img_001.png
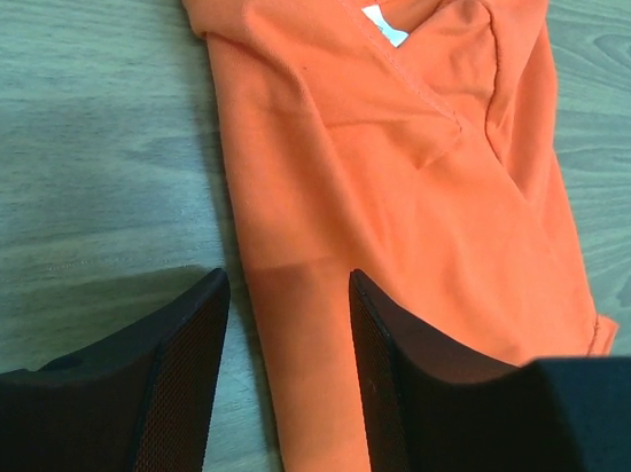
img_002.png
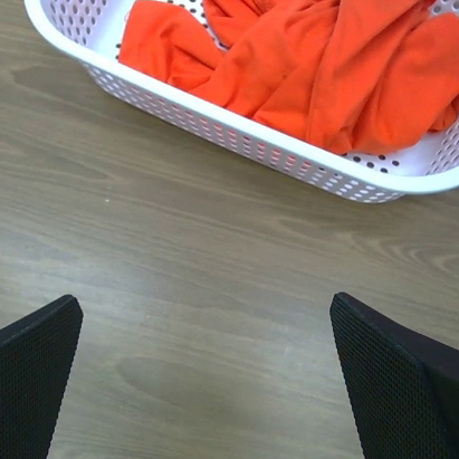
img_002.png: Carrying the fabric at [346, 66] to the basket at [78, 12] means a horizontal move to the left in the frame.
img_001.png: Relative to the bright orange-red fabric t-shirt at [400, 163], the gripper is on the left.
